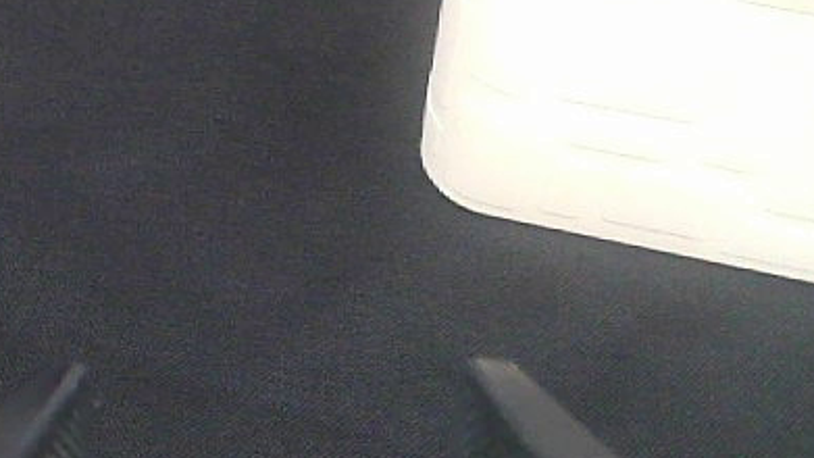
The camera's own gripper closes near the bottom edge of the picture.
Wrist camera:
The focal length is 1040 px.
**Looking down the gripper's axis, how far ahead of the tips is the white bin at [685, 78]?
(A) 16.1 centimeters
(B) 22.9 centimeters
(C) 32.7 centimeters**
(B)

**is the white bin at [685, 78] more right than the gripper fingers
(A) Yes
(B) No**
(A)

